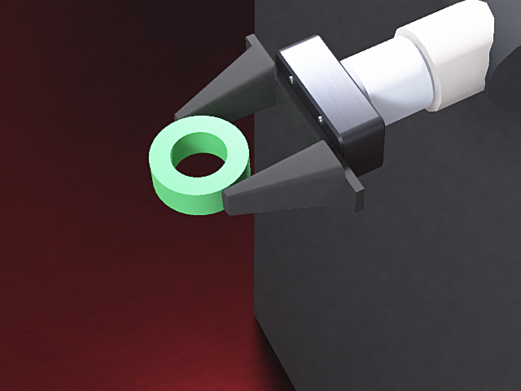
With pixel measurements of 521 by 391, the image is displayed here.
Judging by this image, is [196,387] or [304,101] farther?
[196,387]

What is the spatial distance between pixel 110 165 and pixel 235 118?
4.511 feet

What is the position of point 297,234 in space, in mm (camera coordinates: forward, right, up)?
(1604, 45, -47)

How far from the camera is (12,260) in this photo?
202.5cm

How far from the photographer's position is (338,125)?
2.387 ft

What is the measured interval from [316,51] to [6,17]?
64.84 inches

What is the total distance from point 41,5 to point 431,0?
1421 mm

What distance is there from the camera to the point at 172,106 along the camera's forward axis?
2.20m

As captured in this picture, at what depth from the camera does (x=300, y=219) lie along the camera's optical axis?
1.57m

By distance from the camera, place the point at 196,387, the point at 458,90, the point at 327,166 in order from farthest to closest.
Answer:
the point at 196,387 > the point at 458,90 > the point at 327,166

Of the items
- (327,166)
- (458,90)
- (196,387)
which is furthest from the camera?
(196,387)

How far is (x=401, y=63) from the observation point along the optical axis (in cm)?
75.3

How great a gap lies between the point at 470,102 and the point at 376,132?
31.5 cm

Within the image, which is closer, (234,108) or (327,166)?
(327,166)

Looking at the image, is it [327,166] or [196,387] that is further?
[196,387]

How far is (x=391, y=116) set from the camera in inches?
29.86

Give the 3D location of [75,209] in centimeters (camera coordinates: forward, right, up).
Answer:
(208.0, -29.0, -2.2)

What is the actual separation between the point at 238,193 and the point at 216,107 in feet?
0.21

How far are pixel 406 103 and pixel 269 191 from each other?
10.0 cm

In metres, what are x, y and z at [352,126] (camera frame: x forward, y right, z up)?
(0.727, 0.050, 0.038)

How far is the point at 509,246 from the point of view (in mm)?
1055

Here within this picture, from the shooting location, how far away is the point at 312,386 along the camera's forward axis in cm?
180.2

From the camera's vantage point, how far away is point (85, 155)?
214.2 centimetres
